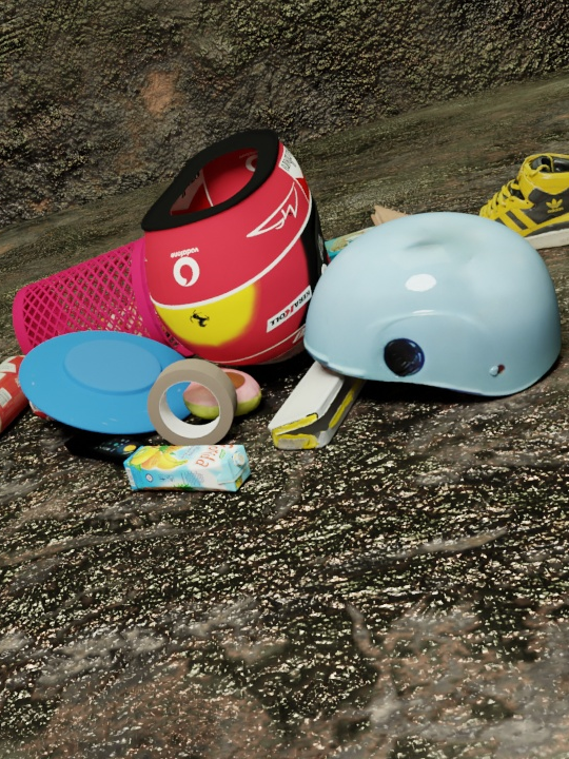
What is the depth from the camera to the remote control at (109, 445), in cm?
108.1
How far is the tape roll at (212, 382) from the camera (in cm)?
104.0
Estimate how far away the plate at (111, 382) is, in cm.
117.7
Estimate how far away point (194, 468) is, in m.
0.939
